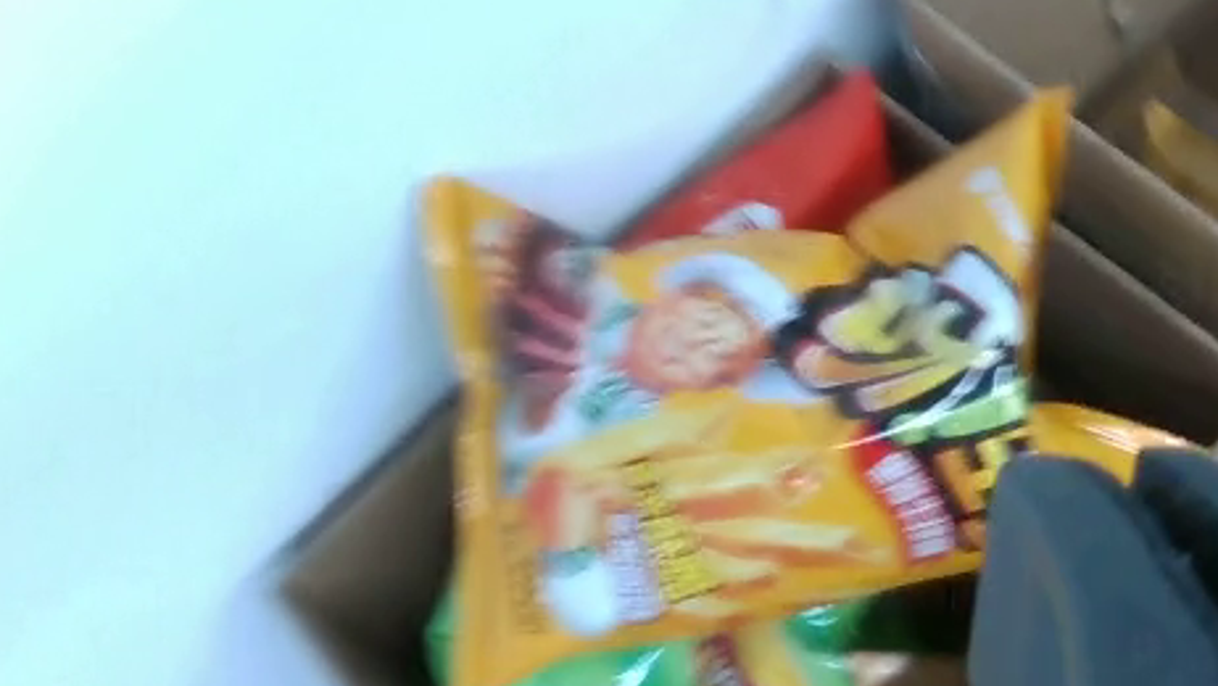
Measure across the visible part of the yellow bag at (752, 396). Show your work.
Physical size: about 19.5 cm
Edges: (458, 440), (1032, 356)
Size in the image = sqrt((1032 - 458)^2 + (440 - 356)^2) = 580 px
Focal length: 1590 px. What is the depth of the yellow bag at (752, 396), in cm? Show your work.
Distance = focal length * physical size / size in the image = 1590 * 19.5 / 580 = 53.5 cm
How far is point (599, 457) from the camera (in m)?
0.539
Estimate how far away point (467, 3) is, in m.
0.512
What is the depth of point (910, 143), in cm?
62.2
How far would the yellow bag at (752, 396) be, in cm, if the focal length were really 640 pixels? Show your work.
Distance = focal length * physical size / size in the image = 640 * 19.5 / 580 = 21.5 cm
